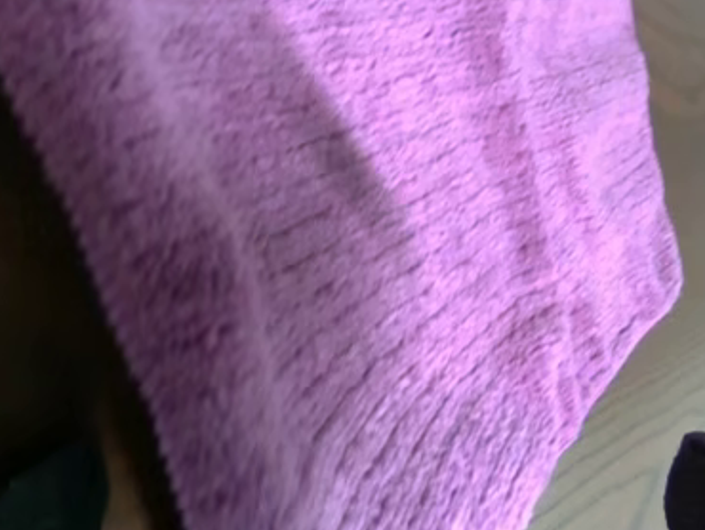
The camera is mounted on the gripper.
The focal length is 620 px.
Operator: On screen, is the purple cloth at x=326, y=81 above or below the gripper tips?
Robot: above
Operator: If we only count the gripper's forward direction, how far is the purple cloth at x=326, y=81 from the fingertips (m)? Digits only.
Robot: 0.073
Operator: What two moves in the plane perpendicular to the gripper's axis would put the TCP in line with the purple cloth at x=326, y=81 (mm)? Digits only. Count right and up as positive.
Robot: -12, 43
